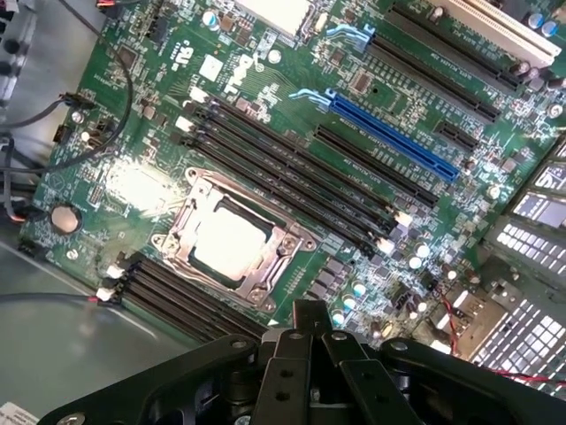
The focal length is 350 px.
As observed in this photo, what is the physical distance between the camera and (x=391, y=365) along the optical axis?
0.329 ft

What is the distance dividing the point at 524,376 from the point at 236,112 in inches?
8.56

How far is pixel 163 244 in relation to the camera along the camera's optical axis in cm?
25.1

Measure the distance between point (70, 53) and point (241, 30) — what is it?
13.1 centimetres

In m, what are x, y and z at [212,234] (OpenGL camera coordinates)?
(-0.048, -0.012, -0.242)

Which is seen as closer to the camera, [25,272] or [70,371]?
[70,371]

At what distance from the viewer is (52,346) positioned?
0.211 m

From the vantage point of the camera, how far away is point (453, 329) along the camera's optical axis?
0.229 metres

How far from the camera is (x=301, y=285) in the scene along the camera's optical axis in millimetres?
250

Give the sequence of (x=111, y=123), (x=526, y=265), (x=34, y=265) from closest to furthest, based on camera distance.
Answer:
1. (x=526, y=265)
2. (x=111, y=123)
3. (x=34, y=265)

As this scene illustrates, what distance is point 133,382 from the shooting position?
0.083m

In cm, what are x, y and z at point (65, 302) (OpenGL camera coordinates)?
(-15.5, -6.1, -24.6)

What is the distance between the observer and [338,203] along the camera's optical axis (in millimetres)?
233

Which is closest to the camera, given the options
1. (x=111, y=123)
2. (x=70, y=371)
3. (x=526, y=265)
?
(x=526, y=265)

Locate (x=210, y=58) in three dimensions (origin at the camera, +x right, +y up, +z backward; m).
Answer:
(-0.047, 0.102, -0.224)

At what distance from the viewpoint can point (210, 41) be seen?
0.727 feet

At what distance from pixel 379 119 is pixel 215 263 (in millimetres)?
147

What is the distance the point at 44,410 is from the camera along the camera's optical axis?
178 mm

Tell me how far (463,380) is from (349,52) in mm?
192

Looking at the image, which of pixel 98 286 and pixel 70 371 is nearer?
pixel 70 371

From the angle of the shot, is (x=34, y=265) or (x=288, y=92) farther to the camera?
(x=34, y=265)

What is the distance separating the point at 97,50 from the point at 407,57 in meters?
0.199

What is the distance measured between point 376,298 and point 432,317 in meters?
0.040
